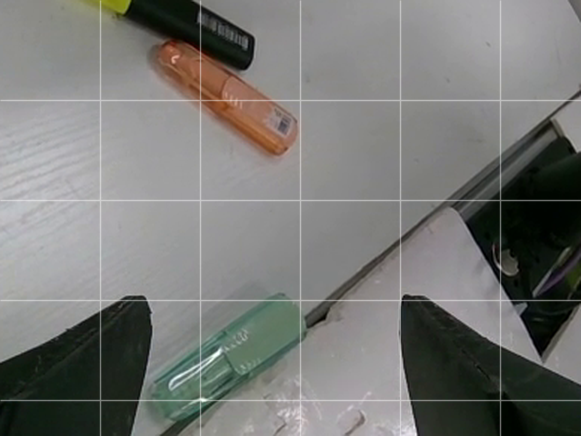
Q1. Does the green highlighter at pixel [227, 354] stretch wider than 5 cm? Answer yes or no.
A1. No.

